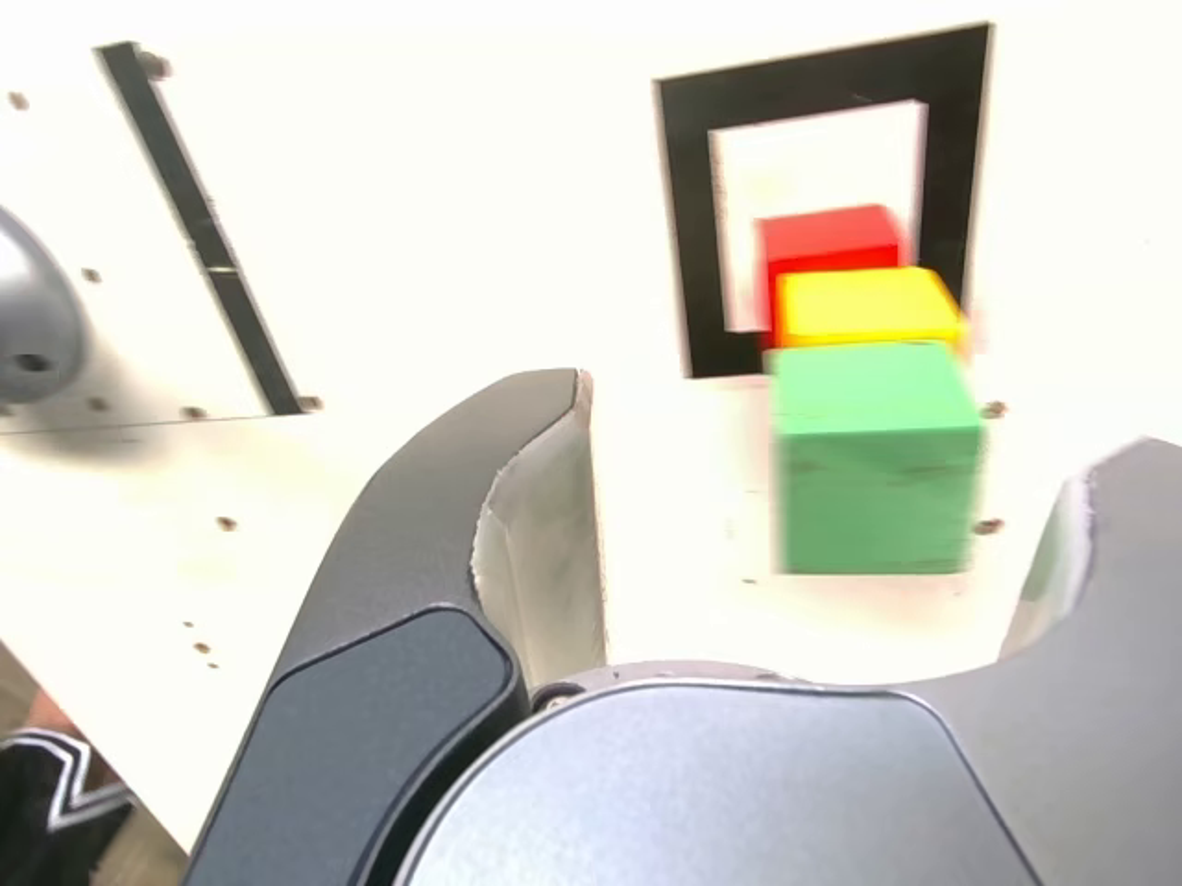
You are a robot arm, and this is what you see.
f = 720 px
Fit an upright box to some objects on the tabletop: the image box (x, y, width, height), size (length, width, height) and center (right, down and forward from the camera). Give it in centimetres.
yellow cube: [776, 268, 192, 83], [4.3, 0.8, 8.0], [7.4, -4.9, 20.8] cm

